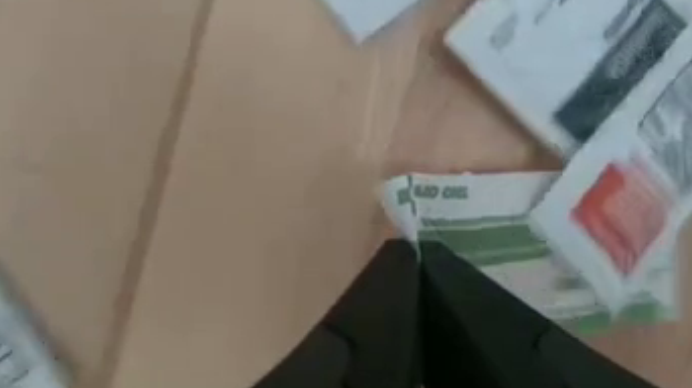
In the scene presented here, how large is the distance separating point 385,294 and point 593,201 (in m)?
0.075

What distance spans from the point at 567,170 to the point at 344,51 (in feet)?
0.176

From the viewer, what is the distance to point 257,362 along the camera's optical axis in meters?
0.142

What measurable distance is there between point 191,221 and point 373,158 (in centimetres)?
4.0

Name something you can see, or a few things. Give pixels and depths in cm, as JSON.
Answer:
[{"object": "green-edged packet", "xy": [516, 243], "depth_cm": 14.2}]

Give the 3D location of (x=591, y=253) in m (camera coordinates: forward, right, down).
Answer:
(0.143, 0.053, 0.013)

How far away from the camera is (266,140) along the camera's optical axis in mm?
137

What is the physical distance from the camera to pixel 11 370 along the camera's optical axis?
0.458 feet

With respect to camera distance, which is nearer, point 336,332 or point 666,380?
point 336,332

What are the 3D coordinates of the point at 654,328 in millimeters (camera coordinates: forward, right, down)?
(145, 68, 29)

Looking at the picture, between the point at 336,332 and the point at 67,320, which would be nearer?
the point at 336,332

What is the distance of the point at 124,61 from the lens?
0.440 ft

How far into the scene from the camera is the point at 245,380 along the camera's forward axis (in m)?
0.143

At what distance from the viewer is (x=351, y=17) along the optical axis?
0.134 metres

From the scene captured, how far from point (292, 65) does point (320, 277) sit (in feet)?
0.147

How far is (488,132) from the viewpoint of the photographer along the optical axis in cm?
13.9

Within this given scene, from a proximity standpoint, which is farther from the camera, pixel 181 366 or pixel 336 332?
pixel 181 366

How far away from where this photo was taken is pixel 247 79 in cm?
13.6
